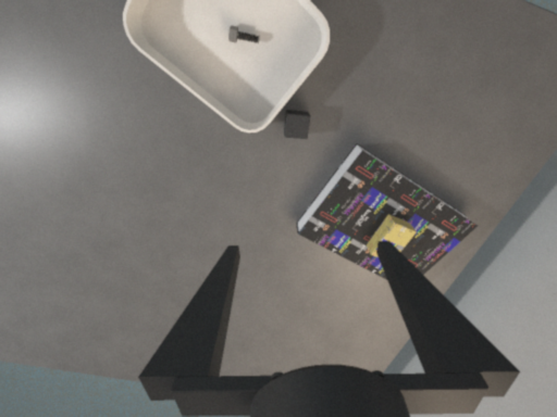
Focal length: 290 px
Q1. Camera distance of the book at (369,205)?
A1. ~457 mm

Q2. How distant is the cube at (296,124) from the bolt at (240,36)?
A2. ~128 mm

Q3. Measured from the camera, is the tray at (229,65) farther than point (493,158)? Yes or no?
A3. No

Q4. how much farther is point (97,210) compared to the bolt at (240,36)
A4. ~133 mm

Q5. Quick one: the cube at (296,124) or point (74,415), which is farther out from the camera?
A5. Point (74,415)

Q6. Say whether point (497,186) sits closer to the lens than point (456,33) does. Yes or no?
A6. No

